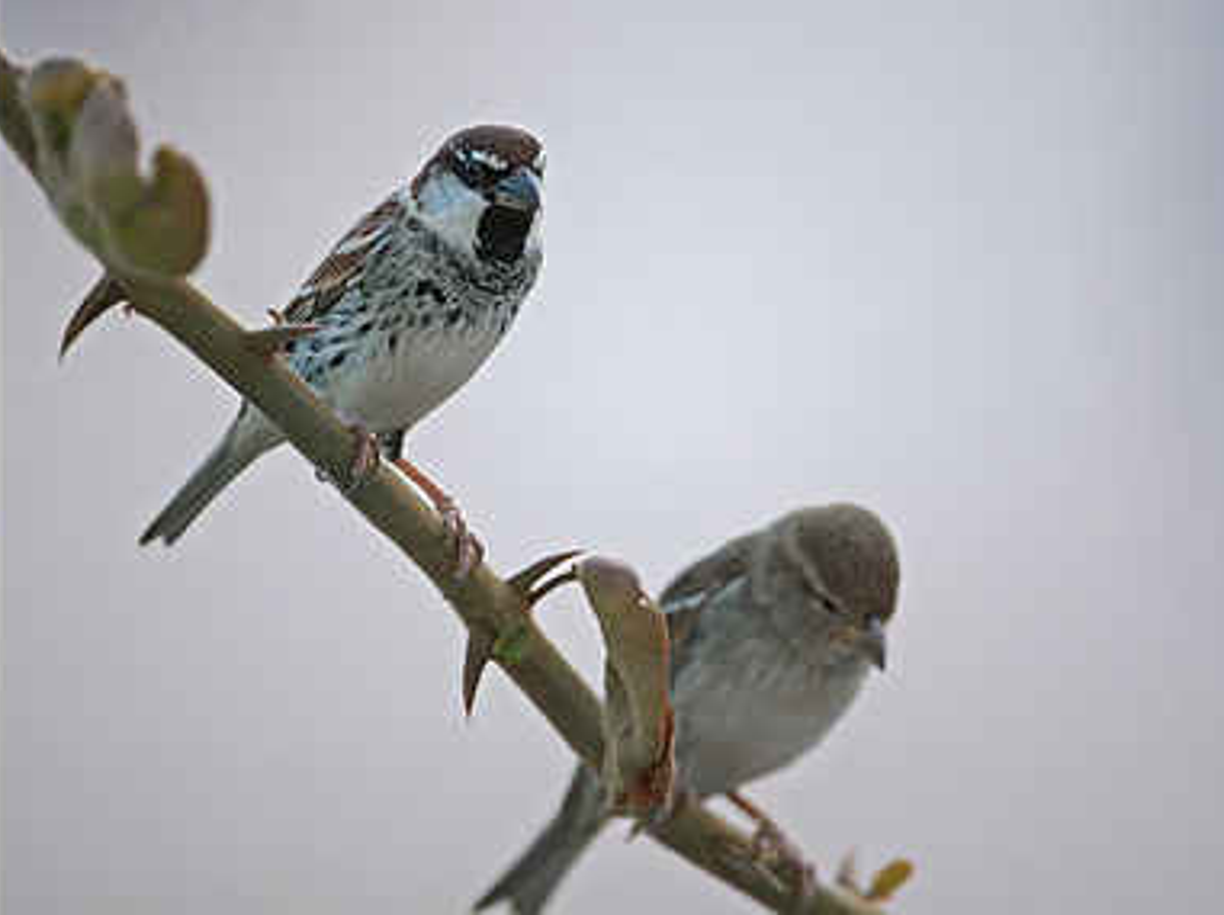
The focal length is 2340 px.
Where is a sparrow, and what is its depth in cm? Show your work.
Position in the image: (403, 313)
Edge pixels: (168, 544), (538, 142)
Size in the image = √((538 - 168)² + (544 - 142)²) = 546 px
Real size ≈ 13.4 cm
Depth = focal length · real size / size in the image = 2340 · 13.4 / 546 = 57.4 cm
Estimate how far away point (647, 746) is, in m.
0.357
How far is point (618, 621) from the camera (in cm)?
34.1
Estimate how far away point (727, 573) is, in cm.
75.6
